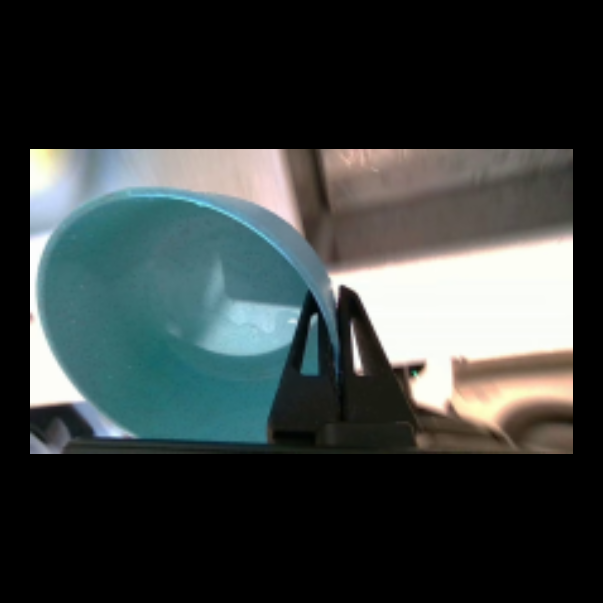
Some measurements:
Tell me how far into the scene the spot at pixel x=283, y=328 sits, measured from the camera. I'd estimate 18.3 cm.
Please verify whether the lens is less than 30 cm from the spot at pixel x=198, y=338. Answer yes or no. Yes
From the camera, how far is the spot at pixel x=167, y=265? The depth is 17.0 cm.
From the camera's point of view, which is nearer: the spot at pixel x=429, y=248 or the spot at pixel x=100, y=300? Looks like the spot at pixel x=100, y=300.
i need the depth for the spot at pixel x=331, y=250 24.4 cm, roughly.
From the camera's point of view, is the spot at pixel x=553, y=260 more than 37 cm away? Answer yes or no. No
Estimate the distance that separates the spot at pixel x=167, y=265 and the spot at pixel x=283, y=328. 8.2 cm
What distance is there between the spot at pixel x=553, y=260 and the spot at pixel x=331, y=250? I'd say 19.3 cm.
